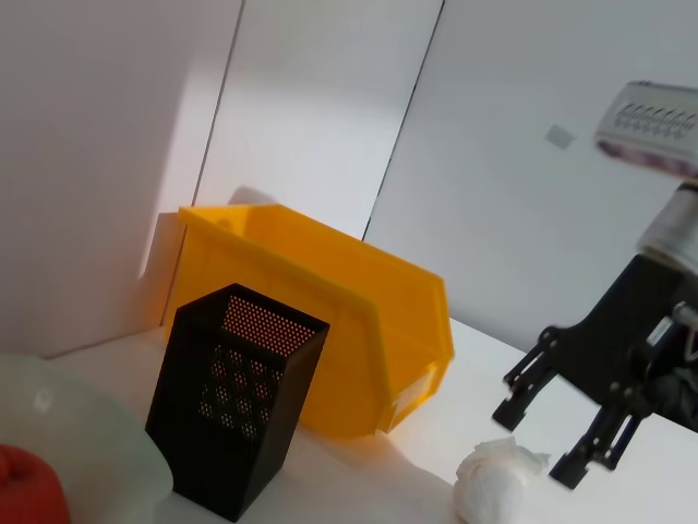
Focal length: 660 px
<question>Depth of the point at (188, 340) from the viewer?</question>
<answer>I'd say 14.5 inches.</answer>
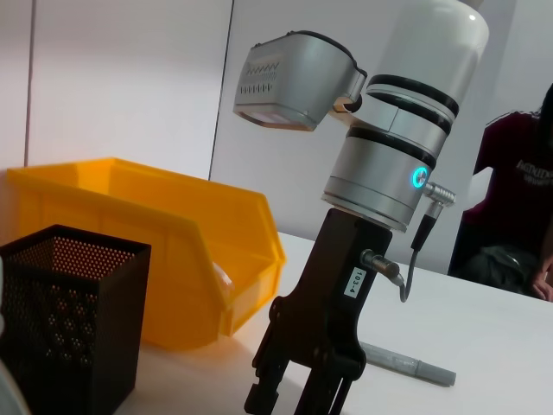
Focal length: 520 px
<question>Depth of the point at (463, 362) from the viewer?</question>
<answer>I'd say 20.1 inches.</answer>
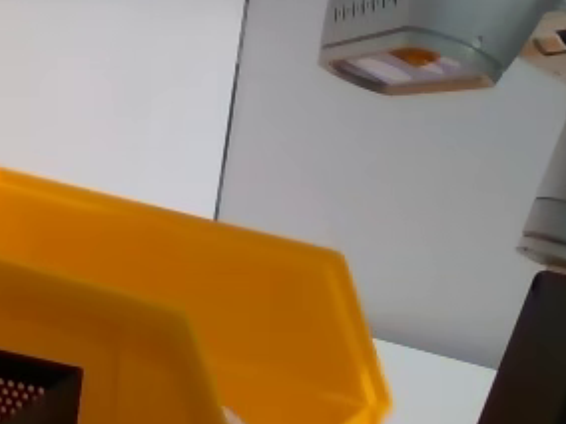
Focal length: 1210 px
<question>Depth of the yellow bin @ (38, 339) from the viewer?</question>
<answer>I'd say 16.8 inches.</answer>
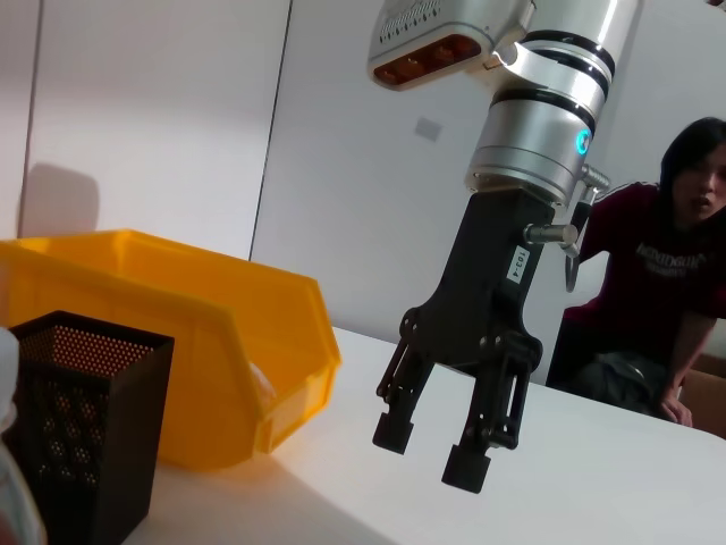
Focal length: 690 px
<question>Depth of the person @ (664, 295) from the viewer?</question>
<answer>I'd say 66.1 inches.</answer>
